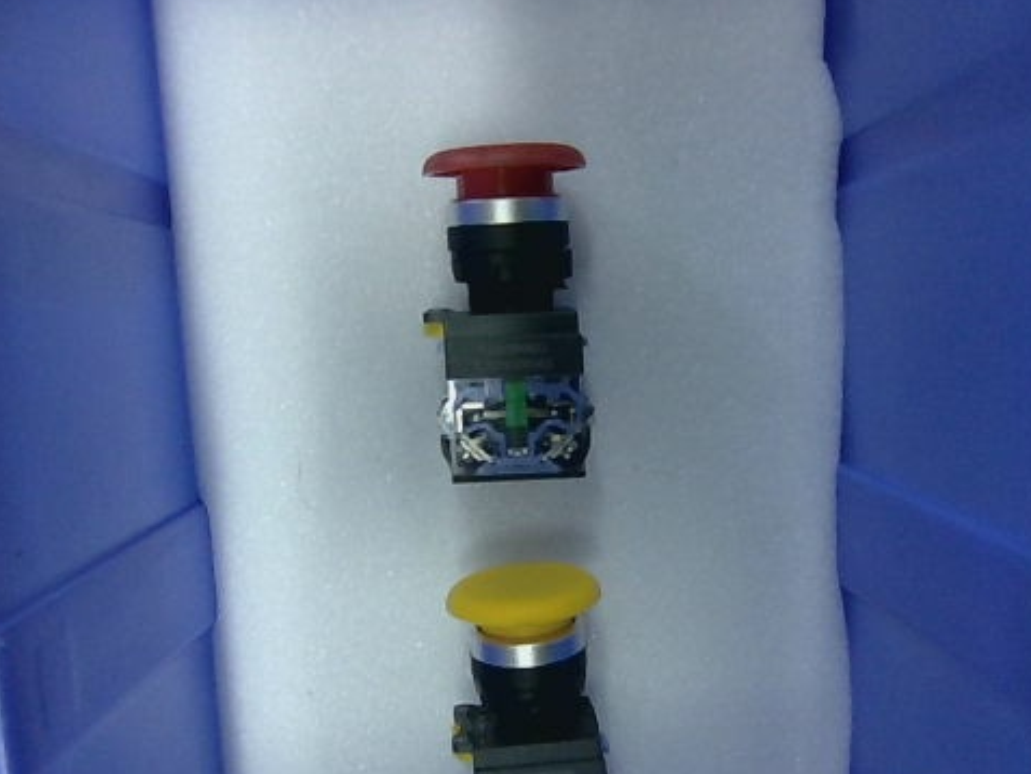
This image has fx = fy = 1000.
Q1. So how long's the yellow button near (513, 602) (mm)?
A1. 39 millimeters

